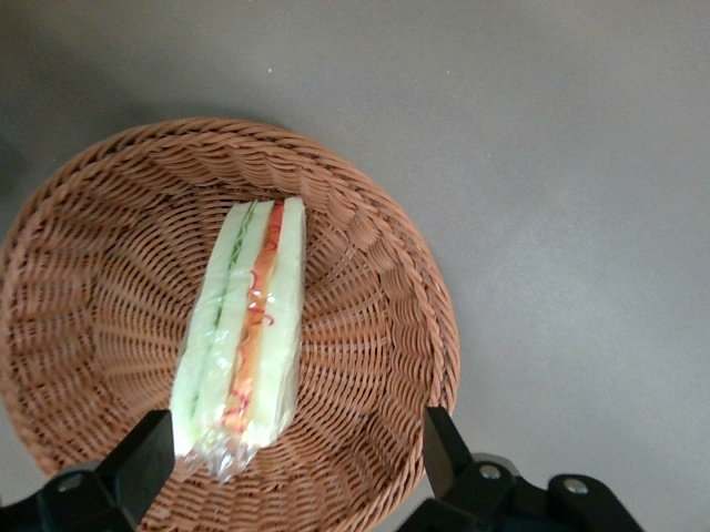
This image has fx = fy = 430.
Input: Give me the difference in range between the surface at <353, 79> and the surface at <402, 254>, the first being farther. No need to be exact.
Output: About 4 cm.
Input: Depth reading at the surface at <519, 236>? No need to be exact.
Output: About 29 cm.
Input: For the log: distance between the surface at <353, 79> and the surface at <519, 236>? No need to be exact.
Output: About 15 cm.
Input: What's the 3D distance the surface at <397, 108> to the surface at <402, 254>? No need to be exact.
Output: About 10 cm.
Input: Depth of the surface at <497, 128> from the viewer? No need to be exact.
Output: About 28 cm.
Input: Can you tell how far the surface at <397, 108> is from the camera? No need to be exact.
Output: About 28 cm.
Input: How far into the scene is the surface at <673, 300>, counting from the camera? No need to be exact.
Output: About 30 cm.
